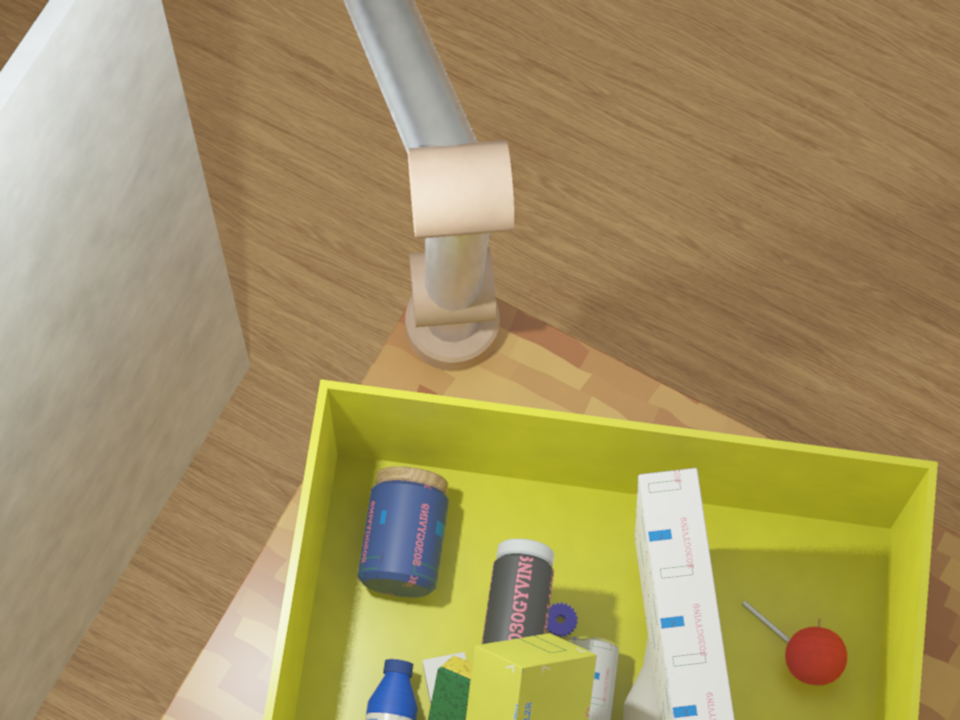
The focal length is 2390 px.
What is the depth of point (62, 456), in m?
2.781
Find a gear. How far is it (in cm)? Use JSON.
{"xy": [566, 615], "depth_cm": 246.1}
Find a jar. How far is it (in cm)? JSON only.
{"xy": [404, 532], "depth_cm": 241.4}
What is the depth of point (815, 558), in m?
2.492
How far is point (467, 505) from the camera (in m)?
2.508
